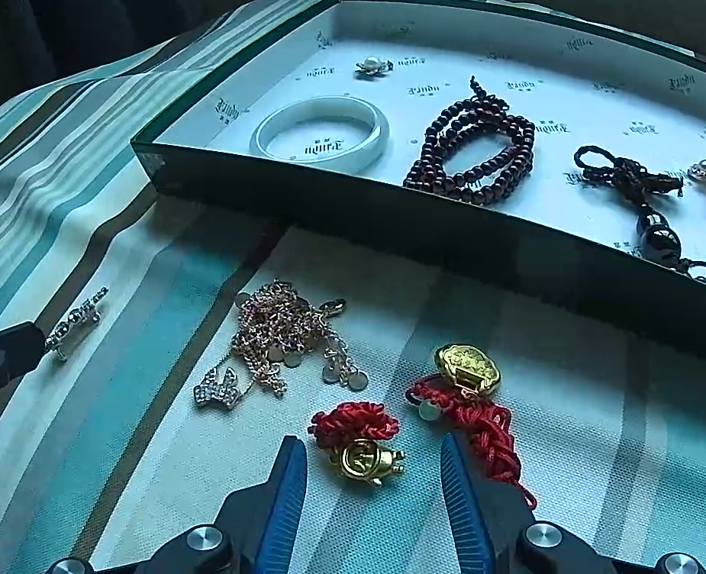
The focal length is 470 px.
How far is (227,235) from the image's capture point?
198 millimetres

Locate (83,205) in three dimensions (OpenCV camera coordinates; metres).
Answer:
(-0.153, -0.049, 0.233)

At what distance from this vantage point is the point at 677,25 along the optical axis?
18.72 inches

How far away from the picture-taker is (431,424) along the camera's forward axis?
0.444ft

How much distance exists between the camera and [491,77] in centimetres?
26.1

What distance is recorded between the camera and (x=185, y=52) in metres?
0.423

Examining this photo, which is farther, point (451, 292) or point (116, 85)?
point (116, 85)

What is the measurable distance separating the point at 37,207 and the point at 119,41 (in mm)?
619

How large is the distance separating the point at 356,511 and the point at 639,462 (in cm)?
8.8

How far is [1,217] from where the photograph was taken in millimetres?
252

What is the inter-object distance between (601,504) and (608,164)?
0.533ft

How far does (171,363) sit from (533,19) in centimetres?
29.2

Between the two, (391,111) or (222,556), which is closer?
(222,556)

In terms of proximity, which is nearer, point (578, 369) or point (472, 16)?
point (578, 369)

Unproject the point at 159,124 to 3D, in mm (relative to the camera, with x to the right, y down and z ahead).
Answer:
(-98, -83, 213)

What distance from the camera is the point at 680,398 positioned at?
0.414 feet

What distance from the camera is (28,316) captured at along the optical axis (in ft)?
0.619
